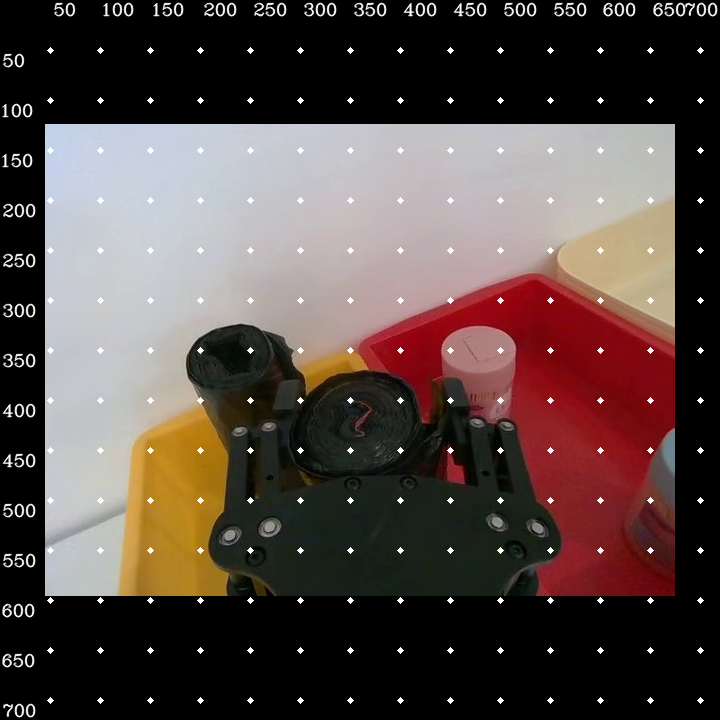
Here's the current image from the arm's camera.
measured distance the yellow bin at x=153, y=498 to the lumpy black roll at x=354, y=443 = 19 centimetres.
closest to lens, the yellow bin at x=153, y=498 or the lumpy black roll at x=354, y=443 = The lumpy black roll.
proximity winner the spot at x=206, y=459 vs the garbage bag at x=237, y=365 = The garbage bag at x=237, y=365.
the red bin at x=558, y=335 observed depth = 35 centimetres.
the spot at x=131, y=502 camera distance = 25 centimetres.
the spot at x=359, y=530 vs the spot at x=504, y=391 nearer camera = The spot at x=359, y=530.
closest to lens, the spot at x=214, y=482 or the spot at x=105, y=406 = The spot at x=105, y=406.
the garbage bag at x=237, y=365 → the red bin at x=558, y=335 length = 29 centimetres.
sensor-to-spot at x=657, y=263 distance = 45 centimetres.
